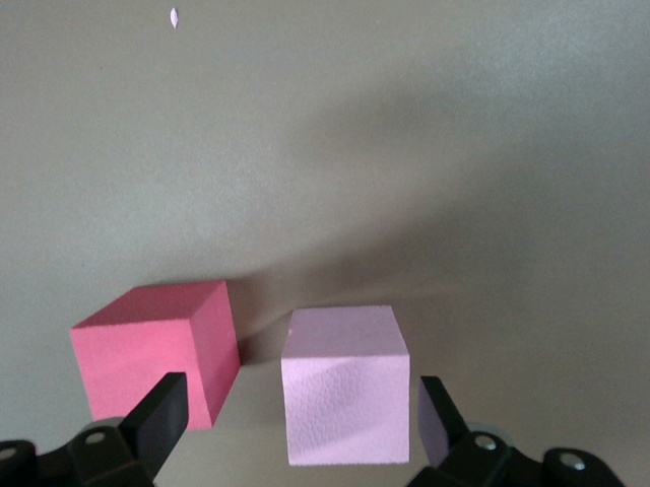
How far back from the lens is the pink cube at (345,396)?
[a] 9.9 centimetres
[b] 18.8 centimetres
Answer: b
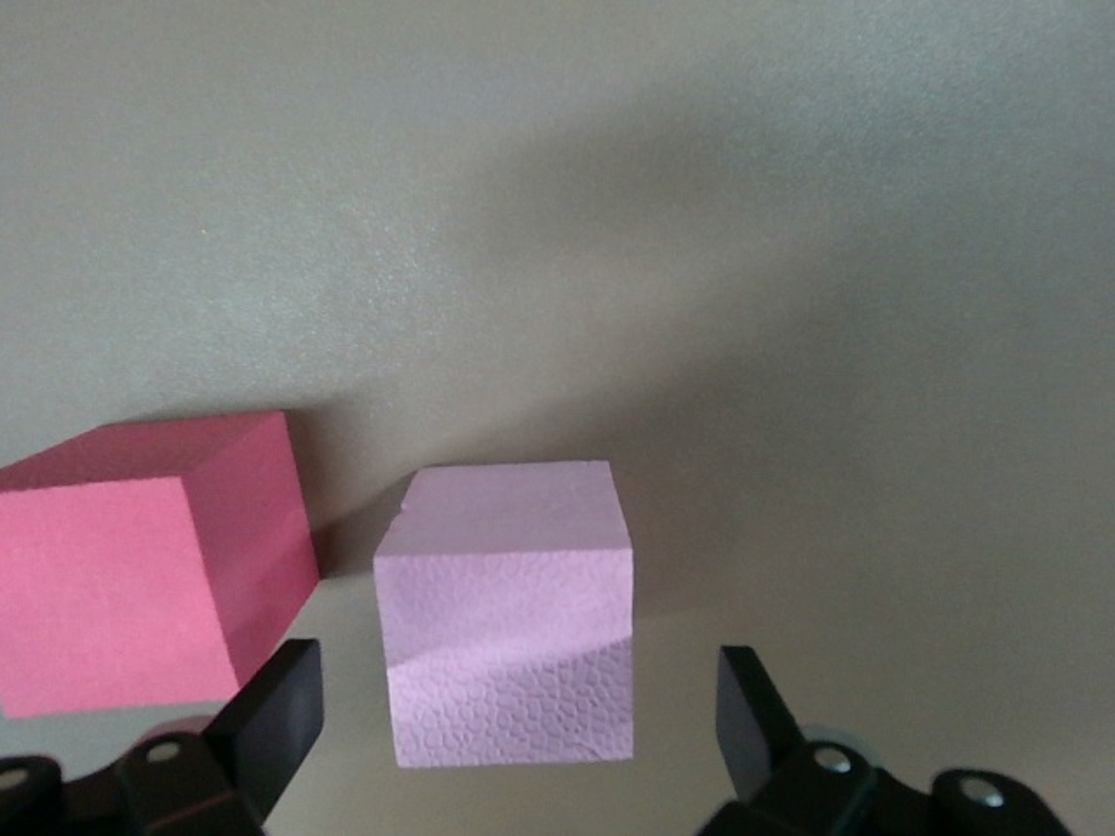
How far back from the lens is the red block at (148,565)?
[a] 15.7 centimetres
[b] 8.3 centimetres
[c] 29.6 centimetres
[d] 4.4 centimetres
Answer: a
